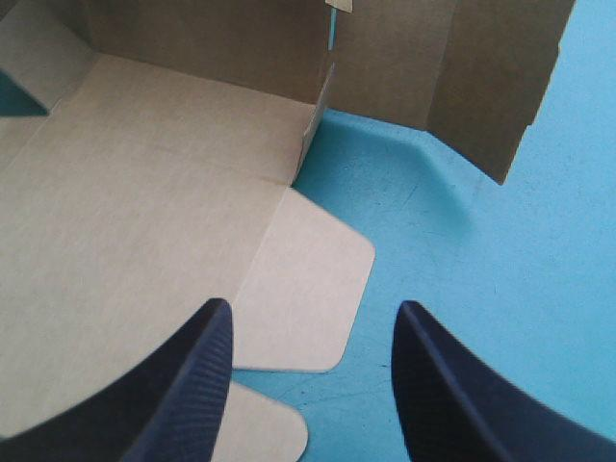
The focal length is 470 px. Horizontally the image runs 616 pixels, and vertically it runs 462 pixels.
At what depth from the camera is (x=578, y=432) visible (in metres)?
0.068

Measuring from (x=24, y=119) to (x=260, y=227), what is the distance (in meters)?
0.277

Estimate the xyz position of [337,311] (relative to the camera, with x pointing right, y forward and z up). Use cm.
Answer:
(2.5, 39.5, -8.5)

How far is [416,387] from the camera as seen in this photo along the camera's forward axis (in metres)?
0.099

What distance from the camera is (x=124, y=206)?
0.448 m

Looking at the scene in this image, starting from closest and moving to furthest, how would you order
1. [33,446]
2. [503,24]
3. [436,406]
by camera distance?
[33,446]
[436,406]
[503,24]

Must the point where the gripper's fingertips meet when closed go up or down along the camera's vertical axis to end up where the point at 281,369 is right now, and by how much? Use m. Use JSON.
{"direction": "down", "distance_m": 0.094}

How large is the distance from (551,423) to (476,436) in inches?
0.50

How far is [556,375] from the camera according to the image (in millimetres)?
366

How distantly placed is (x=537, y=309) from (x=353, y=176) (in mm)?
194

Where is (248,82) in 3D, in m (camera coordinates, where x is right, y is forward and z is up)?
(-0.061, 0.498, 0.132)

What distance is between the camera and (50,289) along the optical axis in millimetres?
410

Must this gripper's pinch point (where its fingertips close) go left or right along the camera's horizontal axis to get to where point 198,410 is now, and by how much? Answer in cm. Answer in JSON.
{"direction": "left", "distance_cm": 2.2}

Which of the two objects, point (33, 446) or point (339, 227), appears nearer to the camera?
point (33, 446)

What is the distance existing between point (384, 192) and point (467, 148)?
8.3cm

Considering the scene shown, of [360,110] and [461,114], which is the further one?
[360,110]

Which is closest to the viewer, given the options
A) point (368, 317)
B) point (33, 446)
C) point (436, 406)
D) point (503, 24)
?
point (33, 446)

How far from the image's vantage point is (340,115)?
496 mm

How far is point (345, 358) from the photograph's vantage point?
378 millimetres

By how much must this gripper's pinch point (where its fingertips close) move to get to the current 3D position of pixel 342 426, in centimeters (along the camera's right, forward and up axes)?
(2.5, 23.2, -12.9)

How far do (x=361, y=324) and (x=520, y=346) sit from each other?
4.90 inches

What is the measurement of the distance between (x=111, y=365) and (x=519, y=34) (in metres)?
0.387

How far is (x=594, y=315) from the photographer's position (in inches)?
15.24

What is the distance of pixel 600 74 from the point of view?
0.506m

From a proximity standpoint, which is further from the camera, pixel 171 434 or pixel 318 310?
pixel 318 310

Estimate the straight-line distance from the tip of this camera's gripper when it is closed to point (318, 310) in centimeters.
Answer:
27.9

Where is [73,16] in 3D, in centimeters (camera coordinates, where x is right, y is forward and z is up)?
(-23.3, 48.0, 19.2)
